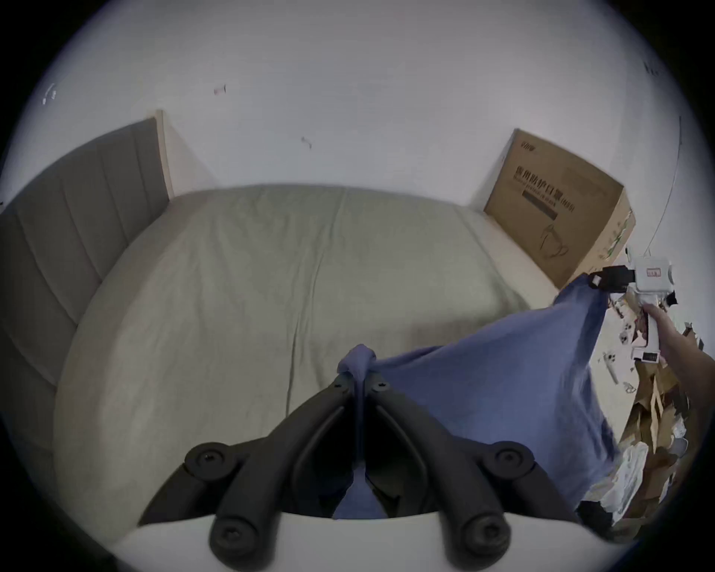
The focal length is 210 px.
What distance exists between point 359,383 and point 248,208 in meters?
0.652

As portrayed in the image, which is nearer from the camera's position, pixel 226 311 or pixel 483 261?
pixel 226 311

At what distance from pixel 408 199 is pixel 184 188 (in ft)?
3.190

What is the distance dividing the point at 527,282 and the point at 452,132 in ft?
2.198

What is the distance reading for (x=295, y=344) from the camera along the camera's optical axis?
29.8 centimetres

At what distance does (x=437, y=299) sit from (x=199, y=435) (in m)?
0.464

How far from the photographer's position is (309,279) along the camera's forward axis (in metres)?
0.396

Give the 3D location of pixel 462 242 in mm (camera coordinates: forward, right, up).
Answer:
(620, 336, 143)

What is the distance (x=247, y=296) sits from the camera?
34.3 centimetres

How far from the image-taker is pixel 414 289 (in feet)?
1.387

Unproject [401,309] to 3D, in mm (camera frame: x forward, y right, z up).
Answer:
(379, 80, -41)

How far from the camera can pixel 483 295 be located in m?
0.448

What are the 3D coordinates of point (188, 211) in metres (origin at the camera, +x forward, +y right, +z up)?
(0.534, -0.566, 0.254)

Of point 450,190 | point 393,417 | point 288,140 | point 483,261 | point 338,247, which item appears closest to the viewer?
point 393,417

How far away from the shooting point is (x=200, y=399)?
208 mm

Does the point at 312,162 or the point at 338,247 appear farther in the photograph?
the point at 312,162

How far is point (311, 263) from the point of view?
429mm

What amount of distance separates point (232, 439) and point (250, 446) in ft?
0.726

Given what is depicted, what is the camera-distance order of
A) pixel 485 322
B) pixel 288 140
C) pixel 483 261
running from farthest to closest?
1. pixel 288 140
2. pixel 483 261
3. pixel 485 322

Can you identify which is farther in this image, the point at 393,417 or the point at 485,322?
the point at 485,322

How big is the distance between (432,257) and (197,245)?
23.39 inches

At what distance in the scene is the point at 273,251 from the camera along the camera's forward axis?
1.439ft

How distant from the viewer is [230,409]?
211 millimetres
